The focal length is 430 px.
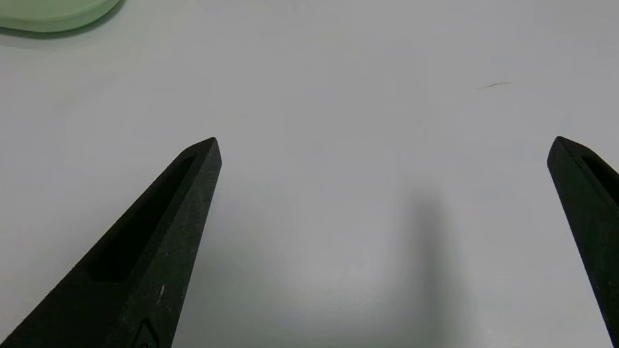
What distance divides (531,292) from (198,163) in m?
0.142

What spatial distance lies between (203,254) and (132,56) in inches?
4.21

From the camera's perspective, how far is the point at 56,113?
19.2 cm

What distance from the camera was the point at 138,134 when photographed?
0.624 ft

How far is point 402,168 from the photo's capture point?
0.633ft

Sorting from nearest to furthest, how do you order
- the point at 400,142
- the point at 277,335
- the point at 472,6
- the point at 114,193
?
the point at 277,335
the point at 114,193
the point at 400,142
the point at 472,6

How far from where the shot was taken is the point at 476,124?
0.687 feet

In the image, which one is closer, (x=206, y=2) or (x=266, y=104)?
(x=266, y=104)

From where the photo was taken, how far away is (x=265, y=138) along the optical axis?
19.5cm

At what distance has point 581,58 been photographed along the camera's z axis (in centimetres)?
24.3

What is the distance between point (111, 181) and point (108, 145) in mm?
18

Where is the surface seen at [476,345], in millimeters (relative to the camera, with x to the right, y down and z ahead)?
(63, 65, 157)

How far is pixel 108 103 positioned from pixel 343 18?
0.420 ft

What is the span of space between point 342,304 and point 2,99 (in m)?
0.167

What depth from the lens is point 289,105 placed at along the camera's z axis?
20.5cm

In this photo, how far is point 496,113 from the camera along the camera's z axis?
8.44 inches

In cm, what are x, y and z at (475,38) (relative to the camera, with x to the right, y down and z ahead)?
(9.6, -7.9, 24.1)

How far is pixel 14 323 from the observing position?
0.151 m

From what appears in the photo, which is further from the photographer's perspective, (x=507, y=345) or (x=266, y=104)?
(x=266, y=104)

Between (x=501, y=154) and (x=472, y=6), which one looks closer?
(x=501, y=154)

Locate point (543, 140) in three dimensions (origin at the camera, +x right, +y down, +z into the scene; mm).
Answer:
(119, -17, 209)

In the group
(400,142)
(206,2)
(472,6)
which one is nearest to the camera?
(400,142)

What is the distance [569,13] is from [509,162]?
137 mm
